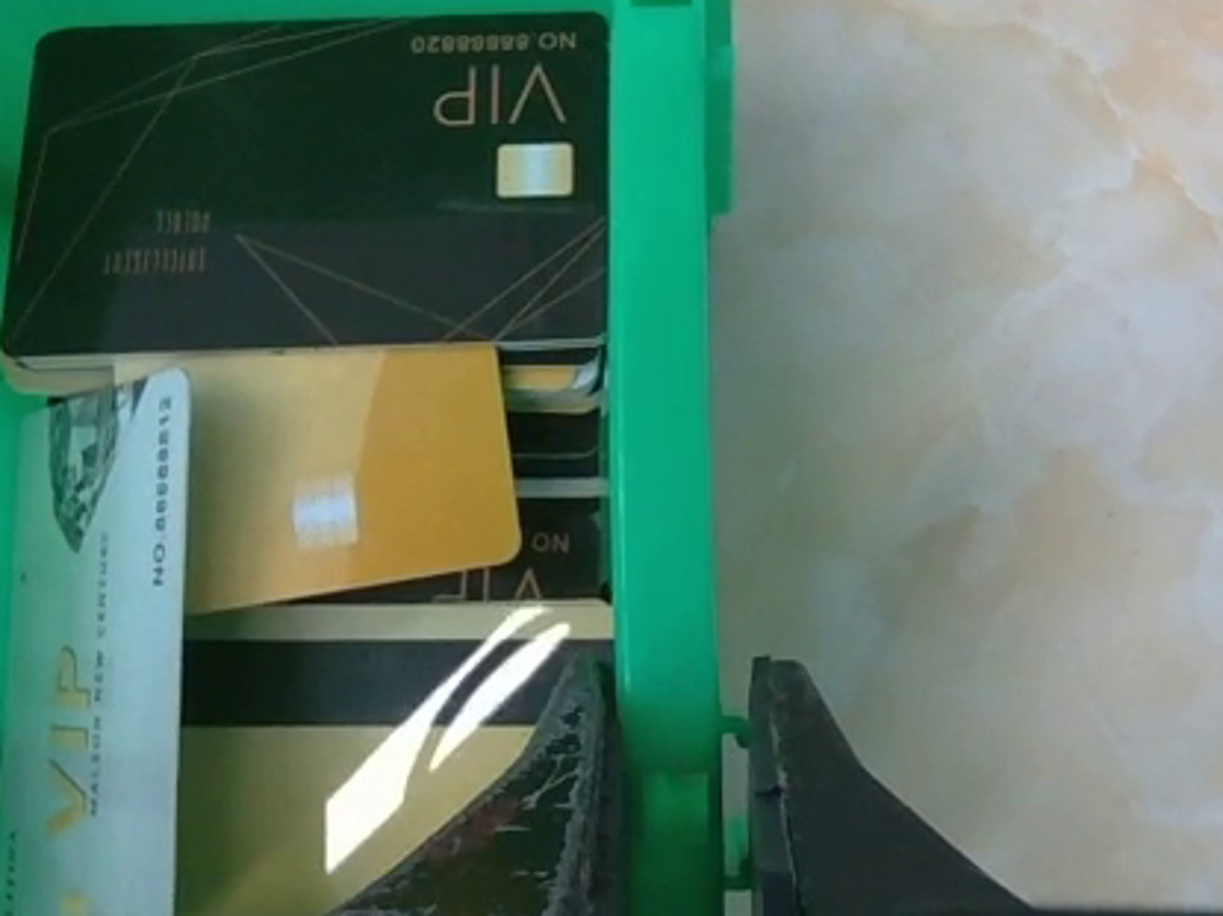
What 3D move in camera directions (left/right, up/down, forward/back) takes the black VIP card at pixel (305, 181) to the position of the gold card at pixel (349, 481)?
Right by 0.8 cm; down by 4.3 cm; back by 0.6 cm.

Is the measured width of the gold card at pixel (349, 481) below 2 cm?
No.

